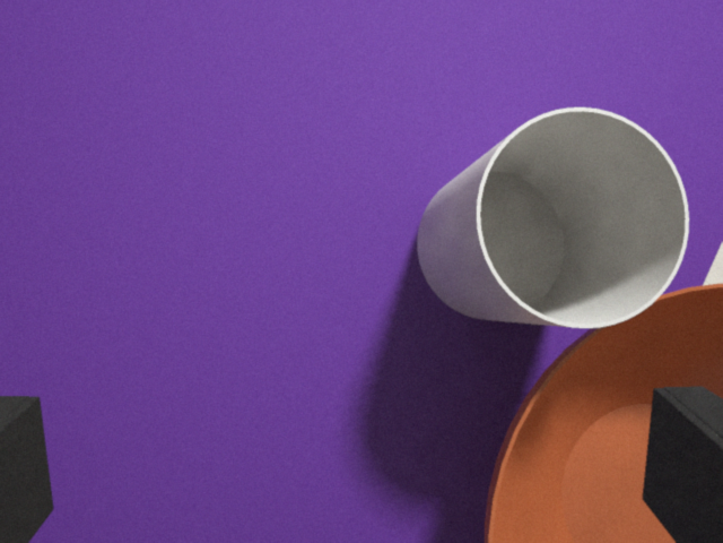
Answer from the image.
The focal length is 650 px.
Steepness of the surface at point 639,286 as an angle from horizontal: 90 deg
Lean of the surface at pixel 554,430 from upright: 52 deg
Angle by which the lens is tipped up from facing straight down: 7 deg
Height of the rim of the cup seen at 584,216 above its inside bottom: 9.2cm
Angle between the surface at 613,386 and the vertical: 54 deg
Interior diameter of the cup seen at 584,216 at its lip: 6.6cm
